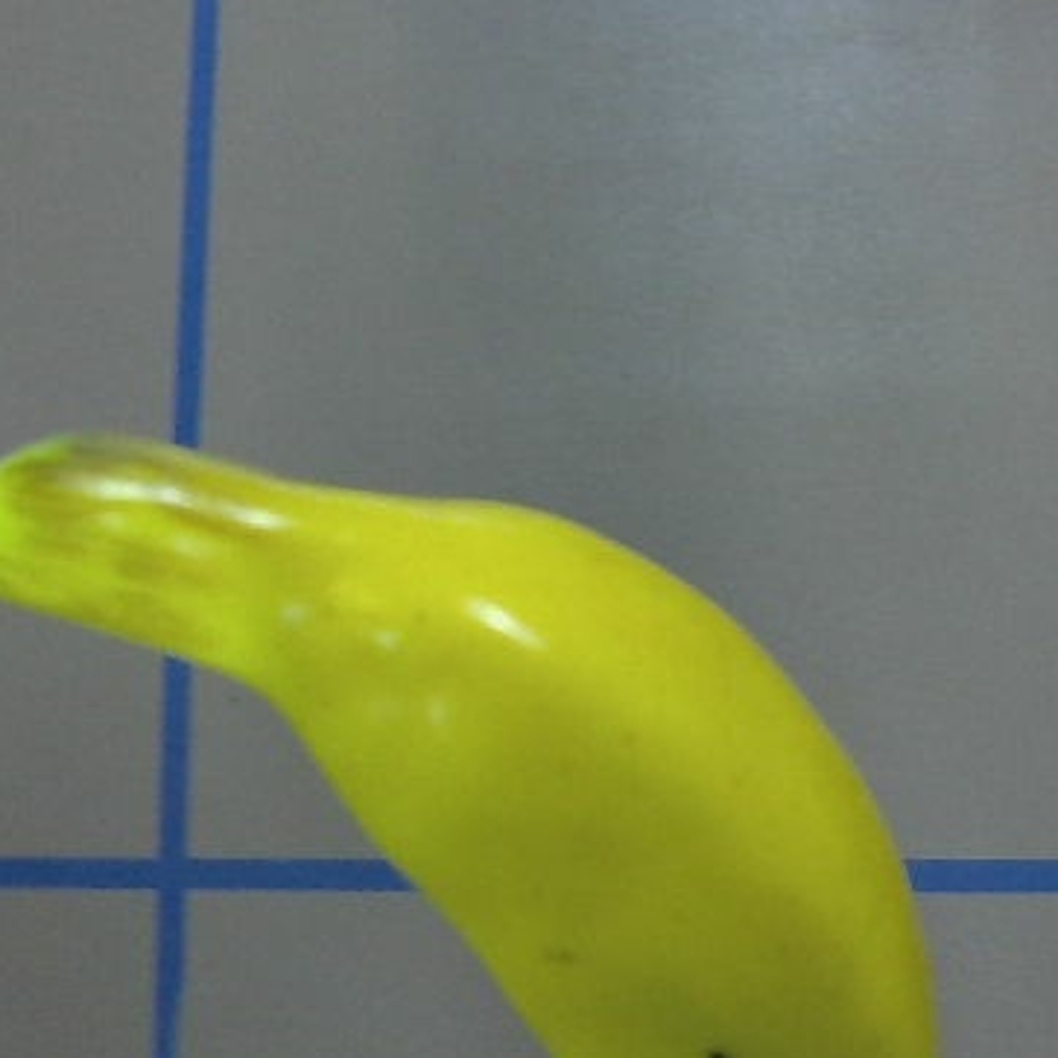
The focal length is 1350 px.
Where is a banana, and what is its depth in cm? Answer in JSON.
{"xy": [574, 752], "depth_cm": 11.3}
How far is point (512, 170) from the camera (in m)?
0.487
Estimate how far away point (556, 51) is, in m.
0.493
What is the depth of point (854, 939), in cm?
12.2
